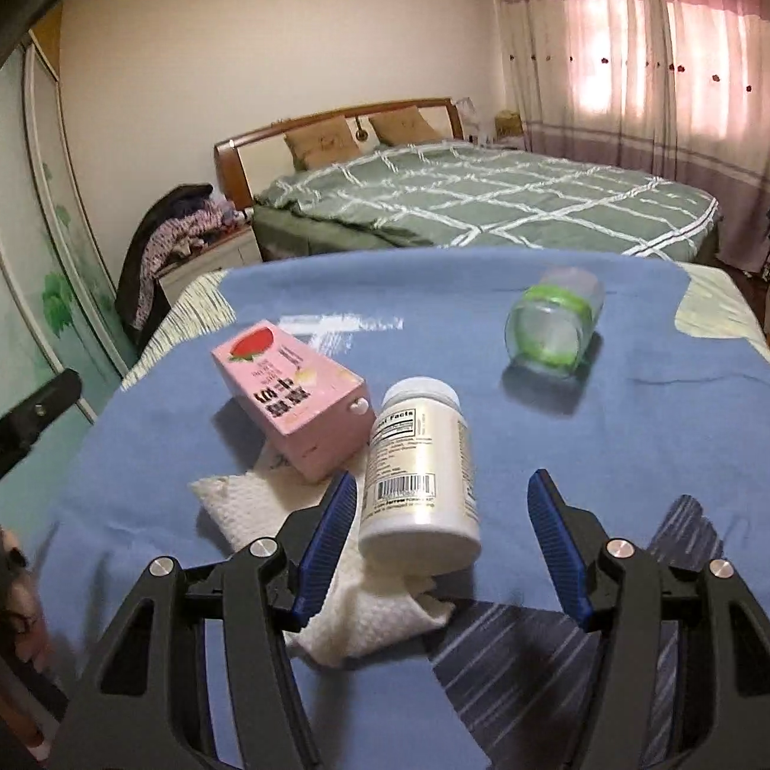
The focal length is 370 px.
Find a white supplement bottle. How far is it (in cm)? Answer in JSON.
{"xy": [421, 480], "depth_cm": 12.4}
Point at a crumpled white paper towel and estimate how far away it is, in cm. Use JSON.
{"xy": [362, 622], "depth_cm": 11.1}
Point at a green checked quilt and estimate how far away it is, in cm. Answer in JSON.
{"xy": [492, 190], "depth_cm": 127.1}
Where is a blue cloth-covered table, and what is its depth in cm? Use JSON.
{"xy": [652, 415], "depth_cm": 18.9}
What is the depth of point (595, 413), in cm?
19.5
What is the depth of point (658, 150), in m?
1.916
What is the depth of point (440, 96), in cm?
225.0
